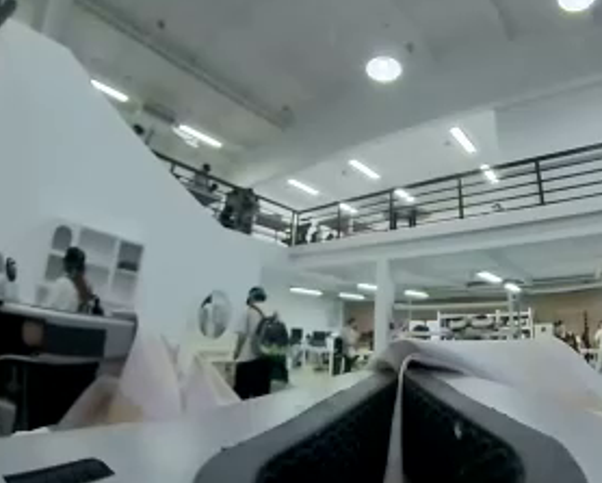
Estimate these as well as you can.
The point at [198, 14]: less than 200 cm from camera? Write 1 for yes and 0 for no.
0
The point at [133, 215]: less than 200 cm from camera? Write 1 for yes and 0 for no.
0
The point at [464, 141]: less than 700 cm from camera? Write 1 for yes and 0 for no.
1
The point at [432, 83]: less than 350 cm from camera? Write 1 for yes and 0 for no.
0
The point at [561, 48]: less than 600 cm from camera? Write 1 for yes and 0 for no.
1
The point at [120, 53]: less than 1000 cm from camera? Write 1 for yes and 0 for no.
1
